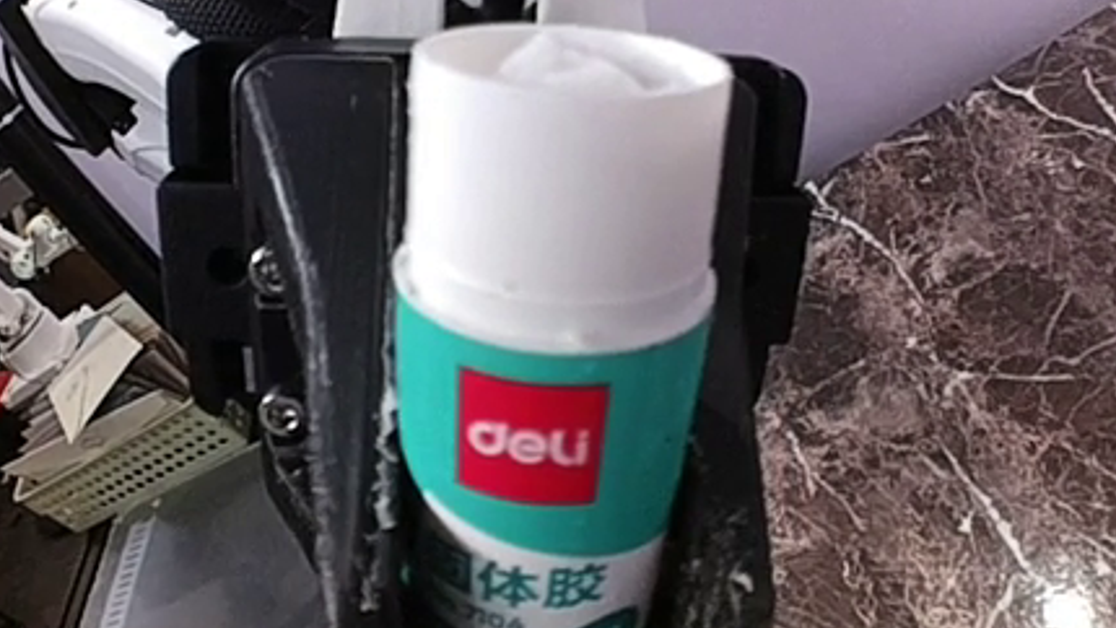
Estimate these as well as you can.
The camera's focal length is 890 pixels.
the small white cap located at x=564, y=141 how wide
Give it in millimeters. About 20 mm.
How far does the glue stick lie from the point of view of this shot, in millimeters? About 55 mm.
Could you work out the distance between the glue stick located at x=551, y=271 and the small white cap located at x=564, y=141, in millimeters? About 8 mm.
